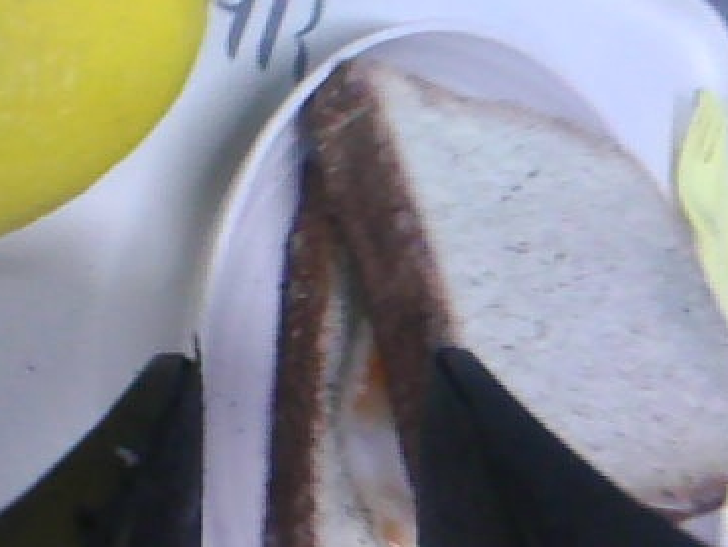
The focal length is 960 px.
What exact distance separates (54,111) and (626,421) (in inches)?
5.87

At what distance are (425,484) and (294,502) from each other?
89mm

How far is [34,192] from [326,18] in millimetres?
134

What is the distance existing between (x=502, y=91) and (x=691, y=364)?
0.288 ft

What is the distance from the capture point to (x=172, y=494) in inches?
3.93

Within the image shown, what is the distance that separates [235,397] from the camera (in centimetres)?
21.7

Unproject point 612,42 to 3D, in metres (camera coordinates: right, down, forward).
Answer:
(0.091, -0.085, 0.356)

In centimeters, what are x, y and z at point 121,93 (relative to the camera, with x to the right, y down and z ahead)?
(-3.6, -2.7, 14.1)

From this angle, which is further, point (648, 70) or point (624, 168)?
point (648, 70)

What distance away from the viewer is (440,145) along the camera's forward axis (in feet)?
0.69

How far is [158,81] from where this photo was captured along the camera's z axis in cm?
14.7

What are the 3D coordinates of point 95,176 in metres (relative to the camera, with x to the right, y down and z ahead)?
(-0.042, -0.015, 0.148)

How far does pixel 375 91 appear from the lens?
8.11 inches

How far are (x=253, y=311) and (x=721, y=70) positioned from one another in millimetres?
265

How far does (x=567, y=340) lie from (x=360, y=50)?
80 mm

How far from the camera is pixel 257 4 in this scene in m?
0.23

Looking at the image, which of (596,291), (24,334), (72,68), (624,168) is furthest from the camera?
(624,168)

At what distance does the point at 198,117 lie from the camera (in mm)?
218

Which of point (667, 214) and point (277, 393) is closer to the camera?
point (277, 393)

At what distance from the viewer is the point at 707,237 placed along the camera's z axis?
0.38m

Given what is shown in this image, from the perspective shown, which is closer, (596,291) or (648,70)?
(596,291)

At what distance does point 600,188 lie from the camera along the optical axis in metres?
0.26

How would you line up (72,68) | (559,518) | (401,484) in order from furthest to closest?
1. (401,484)
2. (72,68)
3. (559,518)
